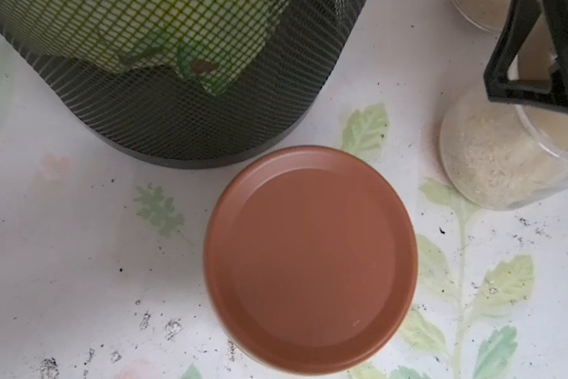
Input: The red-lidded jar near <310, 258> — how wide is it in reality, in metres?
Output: 0.079 metres
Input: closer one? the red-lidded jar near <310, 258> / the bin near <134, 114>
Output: The red-lidded jar
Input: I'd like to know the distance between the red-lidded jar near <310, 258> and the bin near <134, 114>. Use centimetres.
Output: 12.6 centimetres
